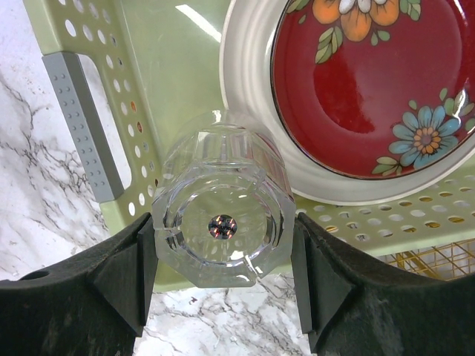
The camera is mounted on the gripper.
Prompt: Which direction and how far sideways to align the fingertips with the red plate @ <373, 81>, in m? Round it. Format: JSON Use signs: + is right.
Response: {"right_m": 0.10}

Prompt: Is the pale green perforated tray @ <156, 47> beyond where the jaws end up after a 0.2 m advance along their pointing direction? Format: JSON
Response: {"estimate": false}

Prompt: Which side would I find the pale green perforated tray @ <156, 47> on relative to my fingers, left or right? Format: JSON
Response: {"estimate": "left"}

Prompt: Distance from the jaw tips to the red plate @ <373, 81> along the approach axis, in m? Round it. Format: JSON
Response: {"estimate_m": 0.10}

